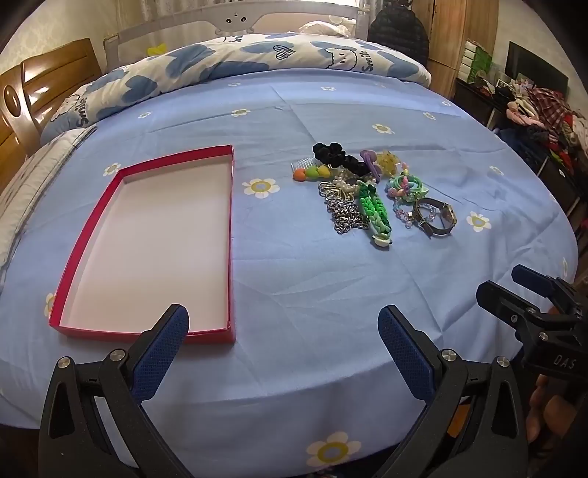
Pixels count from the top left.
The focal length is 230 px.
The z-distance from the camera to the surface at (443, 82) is 1.28 m.
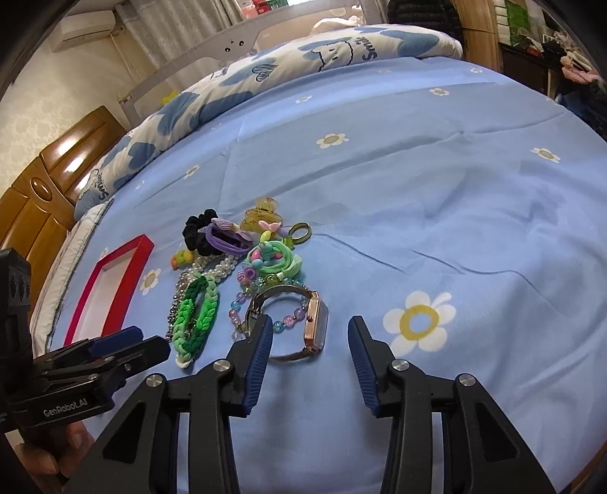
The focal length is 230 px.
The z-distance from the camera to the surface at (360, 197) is 0.23 m.
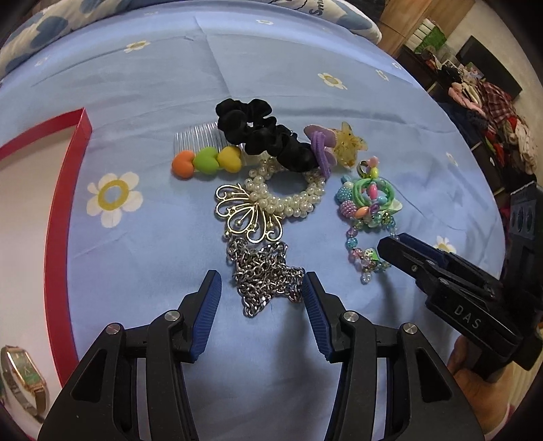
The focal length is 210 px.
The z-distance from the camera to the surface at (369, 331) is 0.07 m.
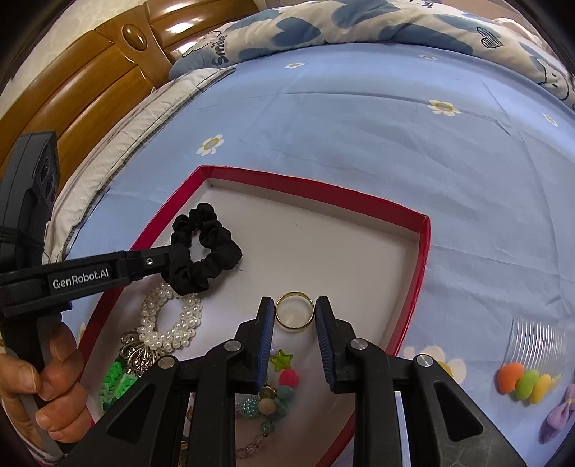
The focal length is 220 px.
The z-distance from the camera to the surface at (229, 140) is 0.26 m.
